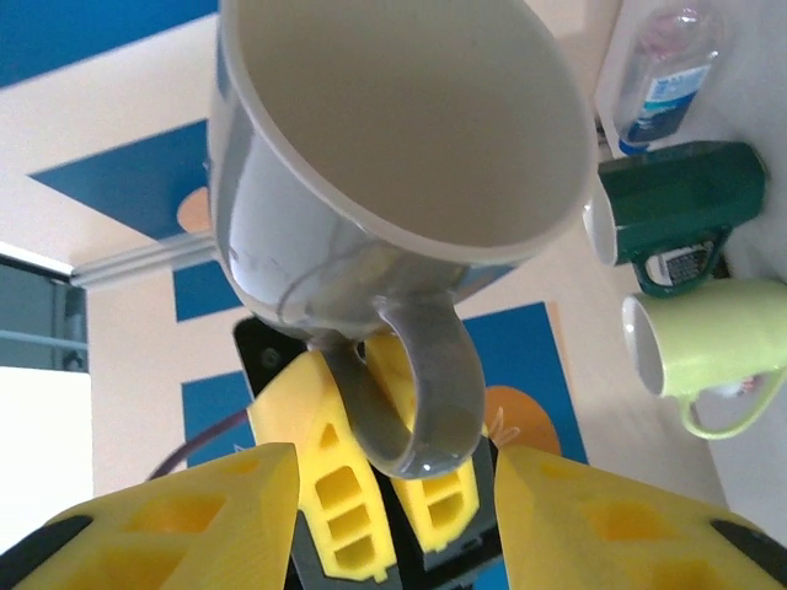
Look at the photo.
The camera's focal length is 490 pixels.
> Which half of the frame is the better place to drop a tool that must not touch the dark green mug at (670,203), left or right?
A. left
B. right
A
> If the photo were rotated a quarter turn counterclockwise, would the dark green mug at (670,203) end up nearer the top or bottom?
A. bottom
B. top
B
